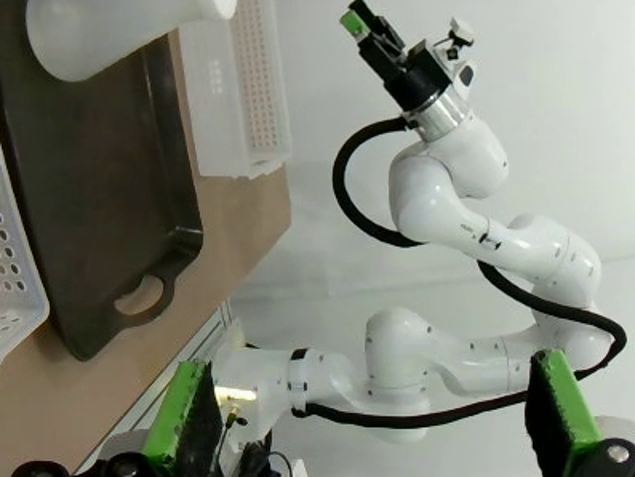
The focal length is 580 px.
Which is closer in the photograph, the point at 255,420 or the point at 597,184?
the point at 255,420

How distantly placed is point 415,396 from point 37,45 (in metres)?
0.81

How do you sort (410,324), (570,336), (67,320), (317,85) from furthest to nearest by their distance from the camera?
(317,85) → (410,324) → (570,336) → (67,320)

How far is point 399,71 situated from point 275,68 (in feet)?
0.77

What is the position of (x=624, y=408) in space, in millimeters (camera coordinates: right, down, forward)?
(1019, 593, 1705)

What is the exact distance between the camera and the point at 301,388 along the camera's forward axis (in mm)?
1012

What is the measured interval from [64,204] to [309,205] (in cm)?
129.3

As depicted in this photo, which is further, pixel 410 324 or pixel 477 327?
pixel 477 327

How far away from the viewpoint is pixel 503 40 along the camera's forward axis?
149.3 cm

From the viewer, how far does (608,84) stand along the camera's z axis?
1.45 metres

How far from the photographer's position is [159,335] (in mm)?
635

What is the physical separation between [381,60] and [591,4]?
1.04 meters

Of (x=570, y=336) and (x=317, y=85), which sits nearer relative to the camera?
(x=570, y=336)

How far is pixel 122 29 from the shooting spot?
16.90 inches

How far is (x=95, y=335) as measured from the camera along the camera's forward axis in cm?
49.7

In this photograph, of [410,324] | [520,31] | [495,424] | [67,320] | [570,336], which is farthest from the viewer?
[495,424]

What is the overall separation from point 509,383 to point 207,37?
0.75 metres

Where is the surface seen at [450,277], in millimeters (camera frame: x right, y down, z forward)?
(401, 122, 1725)

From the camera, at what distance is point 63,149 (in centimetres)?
48.4

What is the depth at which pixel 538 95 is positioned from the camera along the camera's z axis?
4.965 ft

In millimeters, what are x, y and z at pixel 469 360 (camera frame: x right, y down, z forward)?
(260, 215, 965)

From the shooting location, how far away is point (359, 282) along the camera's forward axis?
1.79 m

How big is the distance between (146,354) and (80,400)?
4.98 inches
